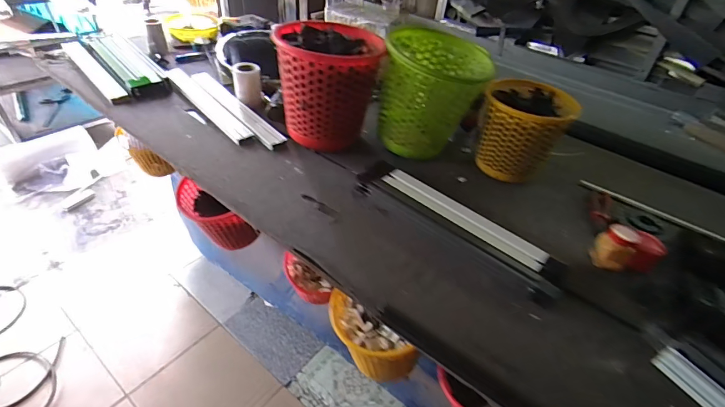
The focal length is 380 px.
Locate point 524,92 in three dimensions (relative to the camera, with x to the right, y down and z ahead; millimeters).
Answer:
(408, -281, 951)

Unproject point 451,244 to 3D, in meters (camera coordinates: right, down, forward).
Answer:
(0.172, 0.080, 0.732)

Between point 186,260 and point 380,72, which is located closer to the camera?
point 380,72

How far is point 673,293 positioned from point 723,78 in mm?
1515

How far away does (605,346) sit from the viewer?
24.18 inches

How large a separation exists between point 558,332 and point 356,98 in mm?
636

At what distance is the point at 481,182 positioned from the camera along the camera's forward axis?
36.70 inches

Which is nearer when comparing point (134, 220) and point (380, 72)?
point (380, 72)

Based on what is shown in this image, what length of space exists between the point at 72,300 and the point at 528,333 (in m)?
2.17

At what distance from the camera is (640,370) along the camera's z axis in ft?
1.93

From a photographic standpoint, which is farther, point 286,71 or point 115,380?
point 115,380

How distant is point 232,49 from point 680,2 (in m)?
1.91

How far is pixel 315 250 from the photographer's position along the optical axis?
2.309ft

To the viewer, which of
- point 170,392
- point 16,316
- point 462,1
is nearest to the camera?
point 170,392

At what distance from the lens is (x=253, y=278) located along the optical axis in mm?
1727

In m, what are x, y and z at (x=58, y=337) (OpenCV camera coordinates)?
(-1.408, 0.620, 1.744)

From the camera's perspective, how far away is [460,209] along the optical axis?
0.78 metres

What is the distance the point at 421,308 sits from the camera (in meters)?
0.64

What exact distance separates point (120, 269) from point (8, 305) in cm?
48.7

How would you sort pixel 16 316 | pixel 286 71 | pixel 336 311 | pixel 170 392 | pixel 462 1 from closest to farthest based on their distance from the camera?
1. pixel 286 71
2. pixel 336 311
3. pixel 170 392
4. pixel 16 316
5. pixel 462 1

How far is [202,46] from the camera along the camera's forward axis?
1.42m

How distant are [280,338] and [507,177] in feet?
4.45

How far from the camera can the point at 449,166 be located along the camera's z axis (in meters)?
1.00
